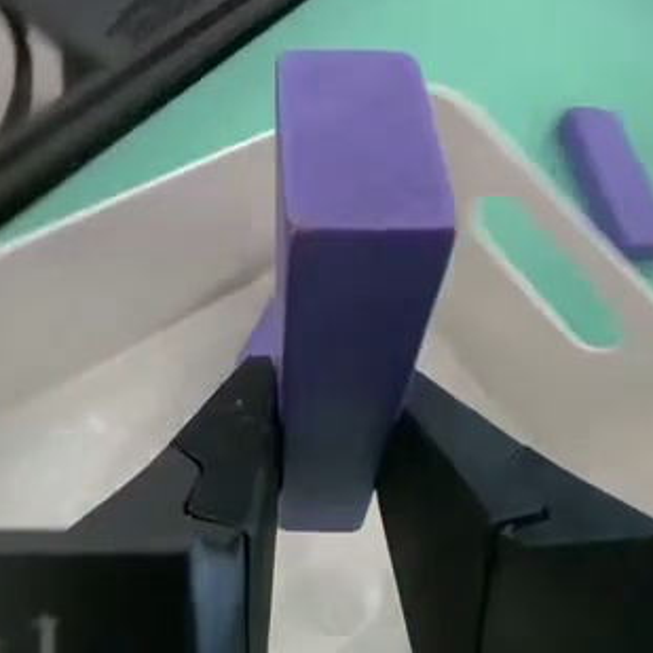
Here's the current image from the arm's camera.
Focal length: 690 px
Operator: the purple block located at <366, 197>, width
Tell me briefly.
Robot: Maybe 1.5 centimetres.
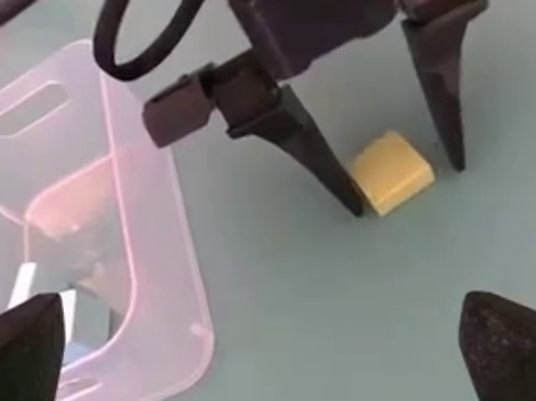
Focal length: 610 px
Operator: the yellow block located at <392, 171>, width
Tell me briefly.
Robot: Maybe 3.1 centimetres.
